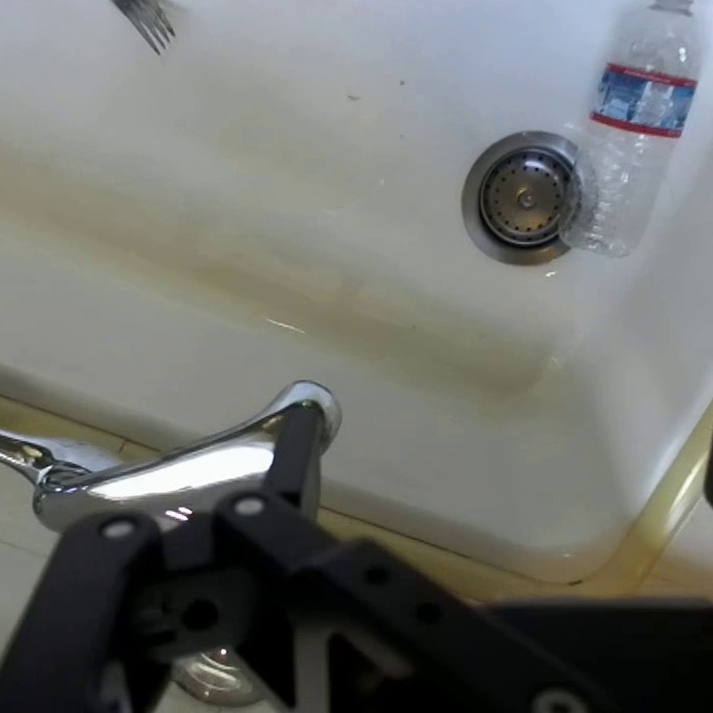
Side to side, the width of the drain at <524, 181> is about 9.2 cm.
